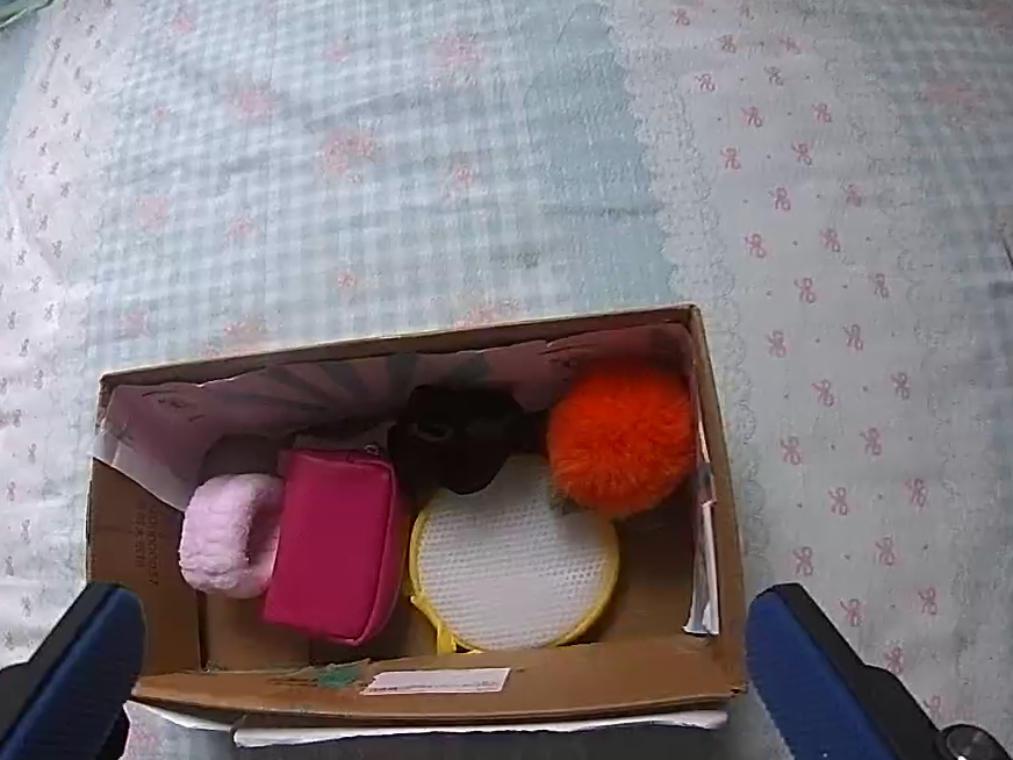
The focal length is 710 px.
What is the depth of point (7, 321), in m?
0.544
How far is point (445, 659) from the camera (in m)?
0.348
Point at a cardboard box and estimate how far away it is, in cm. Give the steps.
Pixel: (667, 640)
Endpoints: (390, 339), (432, 727)
Size in pixels = sqrt((432 - 390)**2 + (727 - 339)**2) = 390 px
Actual size ~ 17.4 cm
Distance = focal length * actual size / size in pixels = 710 * 17.4 / 390 = 31.7 cm
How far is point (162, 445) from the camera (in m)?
0.399
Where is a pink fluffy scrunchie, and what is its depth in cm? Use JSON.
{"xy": [228, 530], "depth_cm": 36.3}
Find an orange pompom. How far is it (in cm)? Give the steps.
Pixel: (622, 430)
Endpoints: (612, 363), (629, 515)
Size in pixels = sqrt((629 - 612)**2 + (515 - 363)**2) = 153 px
Actual size ~ 7.0 cm
Distance = focal length * actual size / size in pixels = 710 * 7.0 / 153 = 32.5 cm
